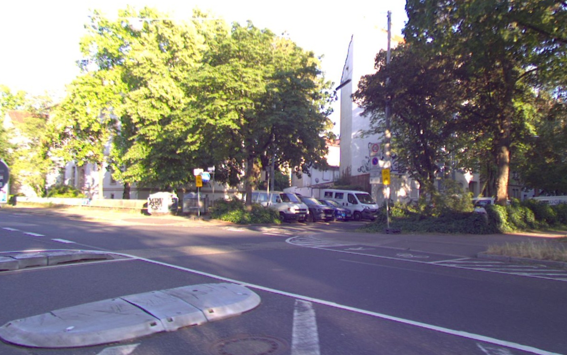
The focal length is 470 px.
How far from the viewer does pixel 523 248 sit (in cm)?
1214

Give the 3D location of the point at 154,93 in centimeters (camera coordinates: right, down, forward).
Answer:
(-907, -582, 3455)

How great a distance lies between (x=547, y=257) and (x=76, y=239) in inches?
515

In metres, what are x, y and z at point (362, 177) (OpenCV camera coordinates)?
(8.15, -0.04, 47.89)

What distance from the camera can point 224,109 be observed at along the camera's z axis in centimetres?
2456

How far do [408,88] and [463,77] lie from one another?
2.27m

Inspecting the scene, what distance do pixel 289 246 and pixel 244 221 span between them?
1304cm

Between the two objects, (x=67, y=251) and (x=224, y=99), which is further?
(x=224, y=99)

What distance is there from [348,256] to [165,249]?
4.64 m

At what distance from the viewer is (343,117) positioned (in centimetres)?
5752

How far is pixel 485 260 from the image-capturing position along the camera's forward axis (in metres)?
11.7

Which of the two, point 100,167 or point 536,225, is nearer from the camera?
point 536,225

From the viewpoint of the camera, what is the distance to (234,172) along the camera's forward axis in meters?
44.8

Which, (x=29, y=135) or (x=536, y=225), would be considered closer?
(x=536, y=225)

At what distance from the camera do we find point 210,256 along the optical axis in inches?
444

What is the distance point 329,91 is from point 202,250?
48.3 m

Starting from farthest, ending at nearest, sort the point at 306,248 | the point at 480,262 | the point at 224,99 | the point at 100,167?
1. the point at 100,167
2. the point at 224,99
3. the point at 306,248
4. the point at 480,262

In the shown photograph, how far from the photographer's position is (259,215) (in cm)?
2718

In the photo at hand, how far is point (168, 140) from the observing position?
116 ft

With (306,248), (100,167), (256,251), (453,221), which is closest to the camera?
(256,251)

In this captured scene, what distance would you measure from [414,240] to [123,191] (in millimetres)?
36121

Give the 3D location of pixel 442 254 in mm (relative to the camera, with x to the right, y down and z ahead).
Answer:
(4479, 2112, 12964)

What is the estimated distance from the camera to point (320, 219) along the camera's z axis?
99.3 ft
